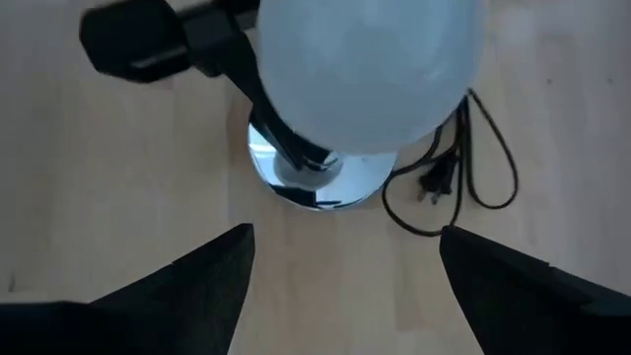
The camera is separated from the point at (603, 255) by 0.289 meters.
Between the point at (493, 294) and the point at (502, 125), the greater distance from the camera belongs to the point at (502, 125).
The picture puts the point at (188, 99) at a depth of 0.265 meters.
